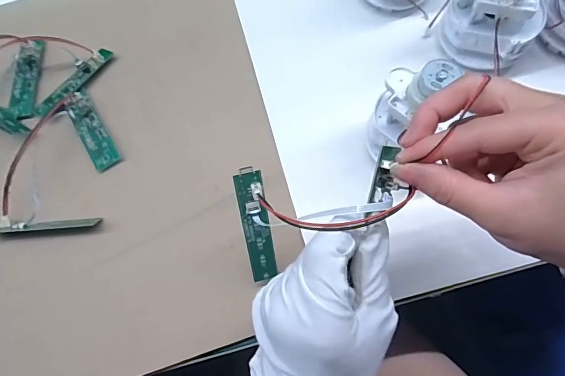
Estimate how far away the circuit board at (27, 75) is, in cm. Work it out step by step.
Opposite edges: (33, 40), (20, 119)
True size ≈ 7.1 cm
Size in pixels = √((33 − 20)² + (119 − 40)²) = 80 px
Focal length ≈ 410 px
Distance = focal length × true size ÷ size in pixels = 410 × 7.1 ÷ 80 = 36.4 cm
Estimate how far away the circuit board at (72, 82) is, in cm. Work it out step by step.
Opposite edges: (106, 49), (40, 116)
True size ≈ 8.2 cm
Size in pixels = √((106 − 40)² + (116 − 49)²) = 94 px
Distance = focal length × true size ÷ size in pixels = 410 × 8.2 ÷ 94 = 35.8 cm
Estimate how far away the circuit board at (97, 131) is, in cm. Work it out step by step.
Opposite edges: (72, 94), (110, 168)
True size ≈ 6.9 cm
Size in pixels = √((110 − 72)² + (168 − 94)²) = 83 px
Distance = focal length × true size ÷ size in pixels = 410 × 6.9 ÷ 83 = 34.1 cm
